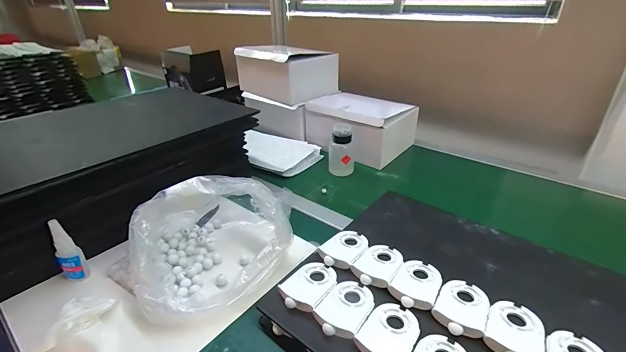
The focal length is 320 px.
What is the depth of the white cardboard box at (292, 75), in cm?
98.1
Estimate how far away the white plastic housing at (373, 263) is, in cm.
48.0
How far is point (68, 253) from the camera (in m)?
0.474
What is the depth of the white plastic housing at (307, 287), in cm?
44.5
